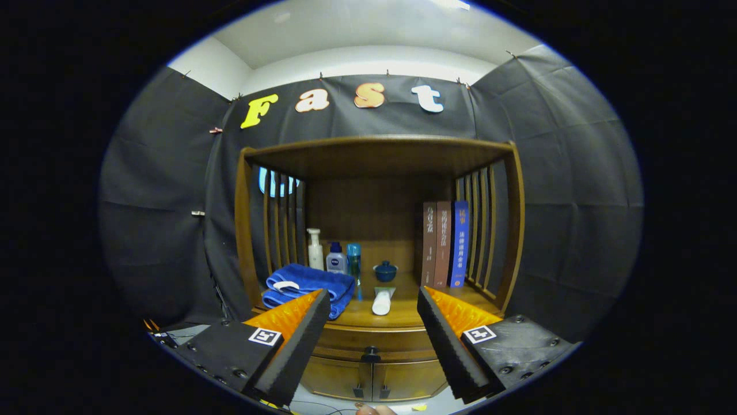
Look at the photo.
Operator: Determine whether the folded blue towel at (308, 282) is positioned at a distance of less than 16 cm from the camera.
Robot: No.
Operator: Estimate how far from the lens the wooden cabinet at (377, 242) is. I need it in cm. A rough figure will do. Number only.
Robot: 65
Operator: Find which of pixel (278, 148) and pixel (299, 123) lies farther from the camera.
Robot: pixel (299, 123)
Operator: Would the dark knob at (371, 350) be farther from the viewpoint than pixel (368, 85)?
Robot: No.
